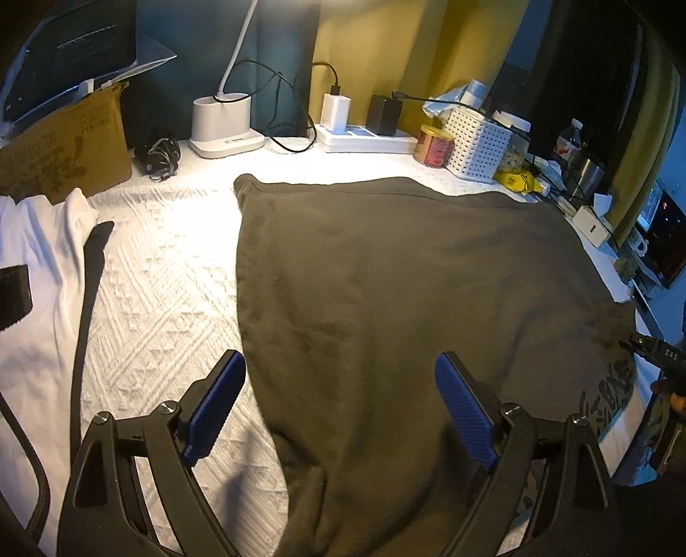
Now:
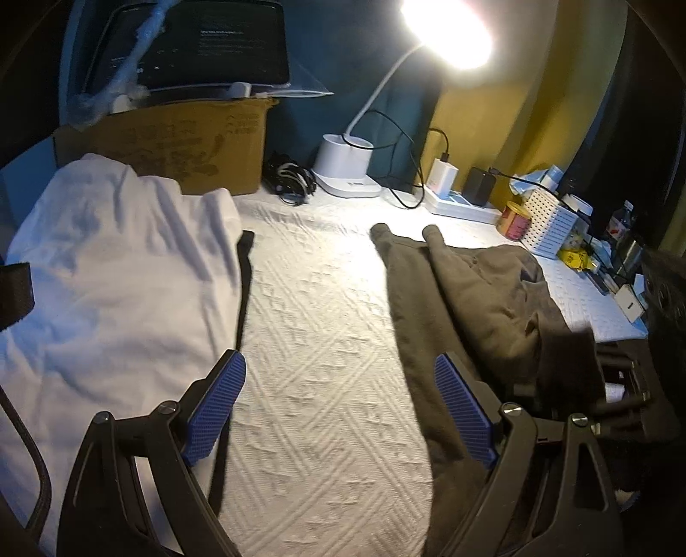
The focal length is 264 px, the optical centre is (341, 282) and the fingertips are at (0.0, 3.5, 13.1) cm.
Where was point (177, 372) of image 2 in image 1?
[39, 378]
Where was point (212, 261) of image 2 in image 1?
[64, 263]
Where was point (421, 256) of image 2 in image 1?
[284, 201]
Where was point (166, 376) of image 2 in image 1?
[34, 384]
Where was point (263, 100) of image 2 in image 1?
[109, 88]
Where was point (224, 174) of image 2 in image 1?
[92, 171]
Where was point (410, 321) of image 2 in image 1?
[253, 280]
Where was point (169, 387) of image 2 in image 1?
[36, 395]
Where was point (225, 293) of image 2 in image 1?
[72, 292]
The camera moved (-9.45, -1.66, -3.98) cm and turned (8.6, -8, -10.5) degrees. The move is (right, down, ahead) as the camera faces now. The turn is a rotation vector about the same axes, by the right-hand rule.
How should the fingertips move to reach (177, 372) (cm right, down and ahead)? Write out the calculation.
In image 1: (39, 378)
Lens distortion: too large to triangulate
Depth by eye ≈ 12.8 cm
Right of the camera ≈ -9.7 cm
Down from the camera ≈ 5.3 cm
From the fingertips = (right, down, depth) - fingertips = (-9.7, 5.3, 12.8) - (0.0, 3.5, 13.1) = (-9.7, 1.8, -0.3) cm
Between the fingers? no
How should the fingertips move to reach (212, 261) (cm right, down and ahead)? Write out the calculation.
In image 1: (64, 263)
Lens distortion: too large to triangulate
Depth by eye ≈ 19.3 cm
Right of the camera ≈ -10.4 cm
Down from the camera ≈ -1.7 cm
From the fingertips = (right, down, depth) - fingertips = (-10.4, -1.7, 19.3) - (0.0, 3.5, 13.1) = (-10.4, -5.2, 6.2) cm
Between the fingers? no
